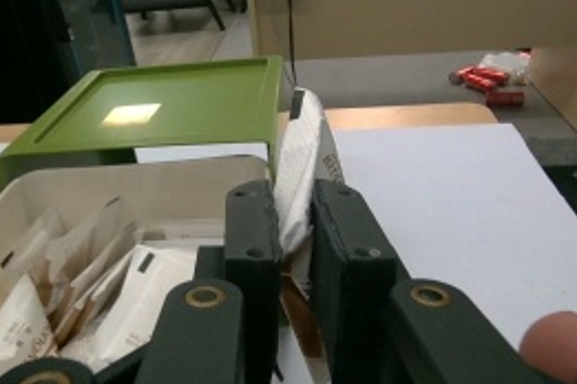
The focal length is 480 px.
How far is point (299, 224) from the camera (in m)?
0.102
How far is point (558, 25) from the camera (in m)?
1.566
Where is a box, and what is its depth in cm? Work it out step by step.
Location: (133, 109)
Edge pixels: (20, 136), (278, 111)
Size in pixels = √((278 - 20)² + (136 - 111)²) = 259 px
True size ≈ 13.7 cm
Distance from the camera = focal length · true size / size in pixels = 480 · 13.7 / 259 = 25.4 cm
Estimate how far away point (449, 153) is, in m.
0.434
